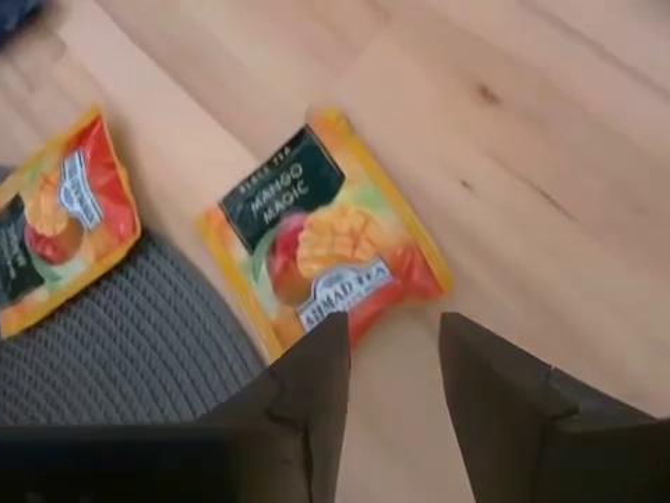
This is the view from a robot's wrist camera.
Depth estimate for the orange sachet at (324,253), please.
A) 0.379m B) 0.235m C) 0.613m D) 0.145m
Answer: D
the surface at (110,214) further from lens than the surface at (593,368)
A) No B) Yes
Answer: B
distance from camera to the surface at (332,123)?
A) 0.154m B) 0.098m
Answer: A
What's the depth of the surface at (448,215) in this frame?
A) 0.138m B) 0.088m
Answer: A
